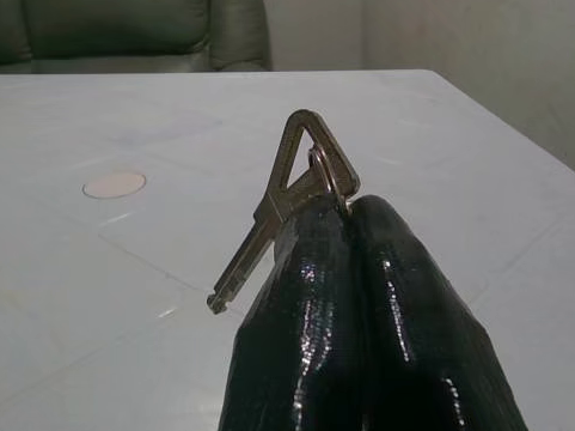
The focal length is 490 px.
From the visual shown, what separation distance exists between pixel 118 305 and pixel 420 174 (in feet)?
0.85

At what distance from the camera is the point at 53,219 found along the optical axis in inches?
13.75

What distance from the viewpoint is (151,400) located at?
0.21 metres

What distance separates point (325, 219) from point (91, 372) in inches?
7.40

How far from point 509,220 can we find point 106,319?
10.43 inches

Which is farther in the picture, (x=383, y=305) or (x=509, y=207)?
(x=509, y=207)

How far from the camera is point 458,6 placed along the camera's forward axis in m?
0.91

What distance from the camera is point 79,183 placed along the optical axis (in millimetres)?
401

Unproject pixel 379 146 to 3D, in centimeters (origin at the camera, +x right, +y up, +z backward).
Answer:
(8.9, 6.7, -46.4)

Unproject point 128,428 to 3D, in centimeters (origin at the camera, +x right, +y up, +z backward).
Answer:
(-6.5, -8.6, -20.3)

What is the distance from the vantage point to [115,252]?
31.3 centimetres

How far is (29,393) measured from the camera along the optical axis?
219 mm

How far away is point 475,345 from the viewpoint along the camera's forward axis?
64 millimetres

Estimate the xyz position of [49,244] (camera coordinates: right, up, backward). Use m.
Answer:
(-0.156, -0.019, -0.322)

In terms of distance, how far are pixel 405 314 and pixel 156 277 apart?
24.3 centimetres

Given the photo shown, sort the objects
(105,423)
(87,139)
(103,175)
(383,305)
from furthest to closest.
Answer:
(87,139)
(103,175)
(105,423)
(383,305)

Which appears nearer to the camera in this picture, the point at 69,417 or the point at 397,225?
the point at 397,225

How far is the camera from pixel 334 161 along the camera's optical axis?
0.10 meters

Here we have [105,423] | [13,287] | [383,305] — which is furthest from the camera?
[13,287]

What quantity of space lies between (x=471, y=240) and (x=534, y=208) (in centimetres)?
7.3

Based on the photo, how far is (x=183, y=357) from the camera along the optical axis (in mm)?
235

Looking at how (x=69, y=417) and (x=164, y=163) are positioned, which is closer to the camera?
(x=69, y=417)

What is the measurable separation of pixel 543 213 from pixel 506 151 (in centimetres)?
12.3
